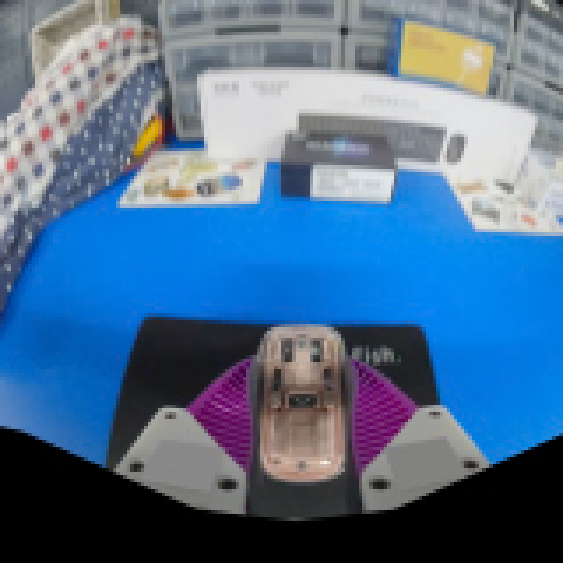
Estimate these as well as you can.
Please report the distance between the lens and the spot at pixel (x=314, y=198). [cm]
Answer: 38 centimetres
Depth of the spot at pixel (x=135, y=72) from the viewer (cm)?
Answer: 37 centimetres
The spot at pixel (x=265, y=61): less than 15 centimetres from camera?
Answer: nope
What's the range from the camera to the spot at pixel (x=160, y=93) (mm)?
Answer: 418 millimetres
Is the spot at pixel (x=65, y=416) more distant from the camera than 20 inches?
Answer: nope
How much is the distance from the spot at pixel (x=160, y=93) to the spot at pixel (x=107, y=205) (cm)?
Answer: 21 centimetres
